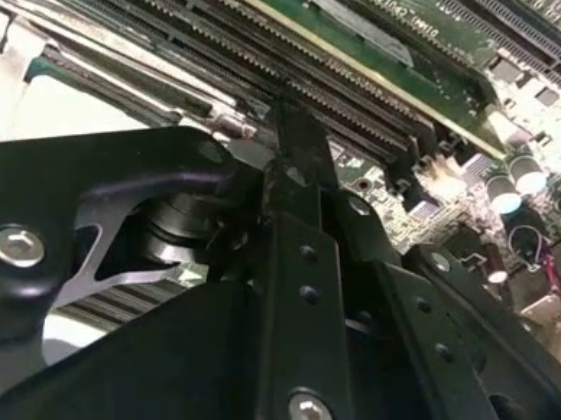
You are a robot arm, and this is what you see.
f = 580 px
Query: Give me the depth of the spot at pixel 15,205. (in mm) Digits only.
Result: 77
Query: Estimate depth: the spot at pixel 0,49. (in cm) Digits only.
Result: 14.2
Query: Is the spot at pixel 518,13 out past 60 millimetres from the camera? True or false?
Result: true
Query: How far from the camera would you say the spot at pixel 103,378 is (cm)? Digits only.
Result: 6.6
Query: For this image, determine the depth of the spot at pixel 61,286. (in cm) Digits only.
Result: 7.3
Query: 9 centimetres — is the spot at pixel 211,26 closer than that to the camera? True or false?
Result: false
